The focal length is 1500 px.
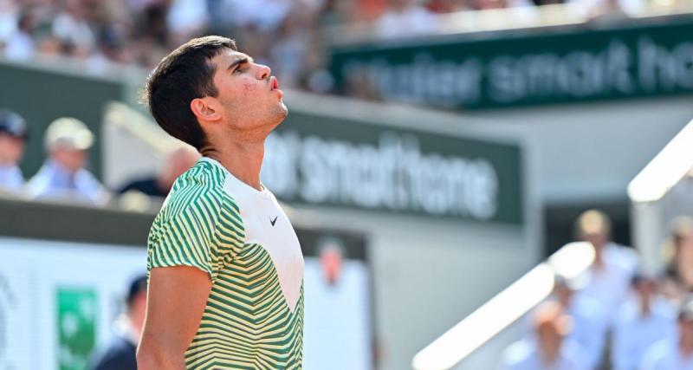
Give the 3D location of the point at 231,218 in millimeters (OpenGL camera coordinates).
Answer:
(-257, -76, -3357)

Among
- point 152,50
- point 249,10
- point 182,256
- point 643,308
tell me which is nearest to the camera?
point 182,256

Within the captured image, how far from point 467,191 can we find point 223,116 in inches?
543

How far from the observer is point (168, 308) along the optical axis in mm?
3262

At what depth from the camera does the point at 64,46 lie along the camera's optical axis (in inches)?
513

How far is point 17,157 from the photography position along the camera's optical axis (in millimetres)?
9766

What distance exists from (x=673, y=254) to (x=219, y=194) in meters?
9.18

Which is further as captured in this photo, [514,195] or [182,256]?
[514,195]

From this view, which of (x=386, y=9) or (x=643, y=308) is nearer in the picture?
(x=643, y=308)

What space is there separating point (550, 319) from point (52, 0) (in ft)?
19.4

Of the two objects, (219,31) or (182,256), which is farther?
(219,31)

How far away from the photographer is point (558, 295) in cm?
1227

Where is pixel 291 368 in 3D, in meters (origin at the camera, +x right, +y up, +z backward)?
(-0.13, -0.42, -3.47)

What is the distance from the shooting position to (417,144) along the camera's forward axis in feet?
54.6

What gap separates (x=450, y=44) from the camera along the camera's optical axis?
1911 cm

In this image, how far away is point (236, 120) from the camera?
356cm

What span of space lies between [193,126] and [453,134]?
13723mm

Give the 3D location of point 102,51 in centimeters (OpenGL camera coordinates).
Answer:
(-232, 127, -1423)

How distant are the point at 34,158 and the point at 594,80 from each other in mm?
9390

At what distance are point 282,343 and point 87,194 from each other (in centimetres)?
626

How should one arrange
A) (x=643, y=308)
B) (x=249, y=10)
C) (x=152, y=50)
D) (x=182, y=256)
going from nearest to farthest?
(x=182, y=256) < (x=643, y=308) < (x=152, y=50) < (x=249, y=10)

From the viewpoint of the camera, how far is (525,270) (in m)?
18.2

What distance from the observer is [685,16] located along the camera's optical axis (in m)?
18.4
